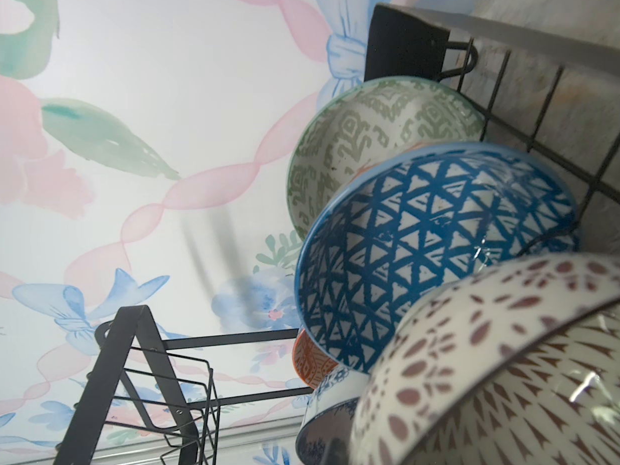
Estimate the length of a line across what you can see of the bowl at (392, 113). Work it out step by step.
Actual size ≈ 9.7 cm
Edge pixels: (287, 186), (454, 91)
Size in the image = √((454 - 287)² + (186 - 91)²) = 192 px
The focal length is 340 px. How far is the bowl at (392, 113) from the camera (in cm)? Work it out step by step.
Depth = focal length × actual size / size in the image = 340 × 9.7 / 192 = 17.2 cm
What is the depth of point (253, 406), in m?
0.66
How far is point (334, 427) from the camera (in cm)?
25.4
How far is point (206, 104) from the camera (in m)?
0.25
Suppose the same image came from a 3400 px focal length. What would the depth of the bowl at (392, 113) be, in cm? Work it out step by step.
Depth = focal length × actual size / size in the image = 3400 × 9.7 / 192 = 171.8 cm
